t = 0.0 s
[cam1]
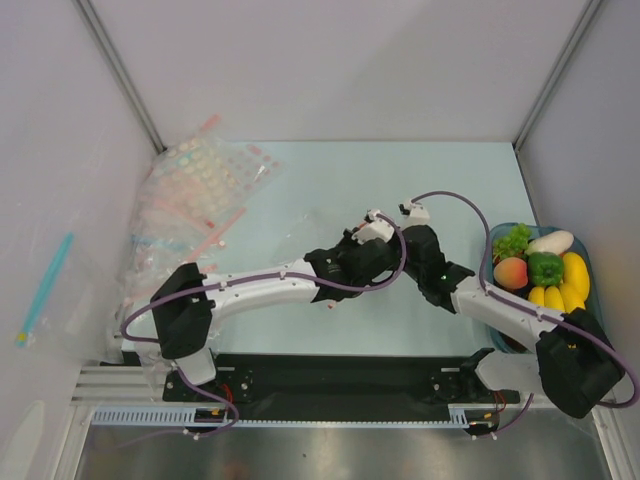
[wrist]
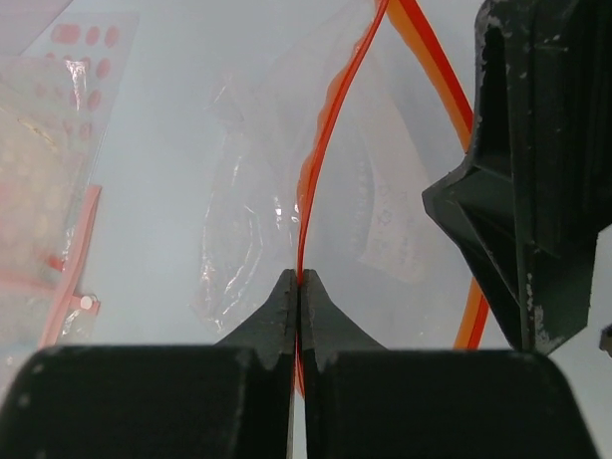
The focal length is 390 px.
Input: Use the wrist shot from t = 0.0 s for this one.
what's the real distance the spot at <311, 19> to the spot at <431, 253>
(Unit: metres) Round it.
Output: about 0.22 metres
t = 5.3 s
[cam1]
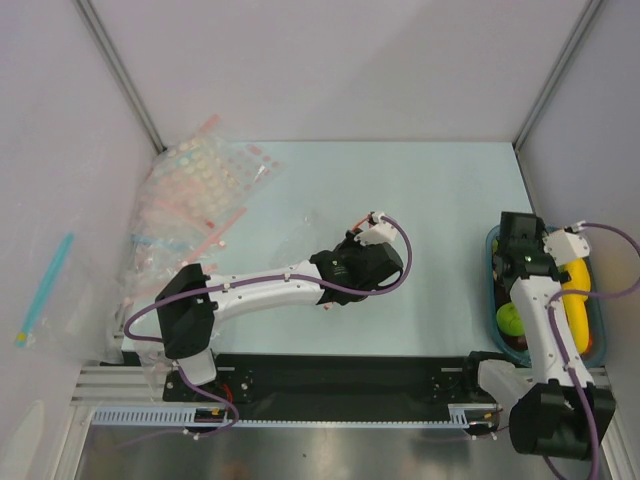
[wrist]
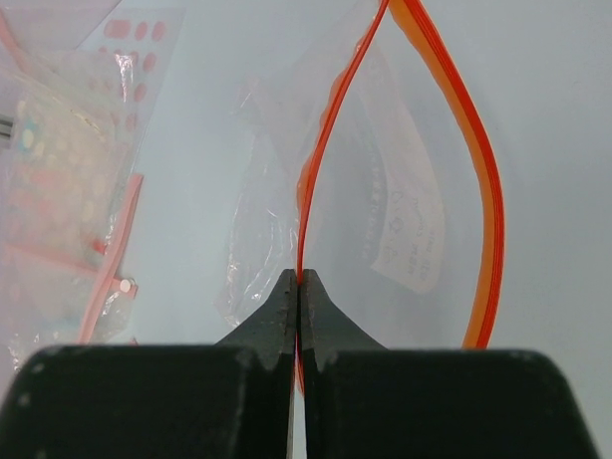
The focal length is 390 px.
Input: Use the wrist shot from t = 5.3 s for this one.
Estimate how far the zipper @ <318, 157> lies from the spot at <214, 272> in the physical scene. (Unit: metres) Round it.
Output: about 0.15 metres
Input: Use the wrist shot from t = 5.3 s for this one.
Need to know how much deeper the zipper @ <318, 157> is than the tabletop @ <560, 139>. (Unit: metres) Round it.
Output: about 0.09 metres
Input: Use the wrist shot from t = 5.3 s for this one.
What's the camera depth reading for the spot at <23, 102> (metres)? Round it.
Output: about 0.57 metres
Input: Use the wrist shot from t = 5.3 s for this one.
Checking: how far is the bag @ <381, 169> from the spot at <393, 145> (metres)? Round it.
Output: about 0.02 metres
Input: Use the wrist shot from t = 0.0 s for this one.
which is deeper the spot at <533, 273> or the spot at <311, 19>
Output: the spot at <311, 19>
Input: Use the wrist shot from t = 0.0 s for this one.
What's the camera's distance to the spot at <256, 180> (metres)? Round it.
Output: about 0.34 metres
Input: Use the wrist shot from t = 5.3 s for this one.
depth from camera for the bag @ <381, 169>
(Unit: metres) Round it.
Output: about 0.30 metres
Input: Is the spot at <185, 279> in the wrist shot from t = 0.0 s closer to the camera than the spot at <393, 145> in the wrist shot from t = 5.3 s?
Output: no
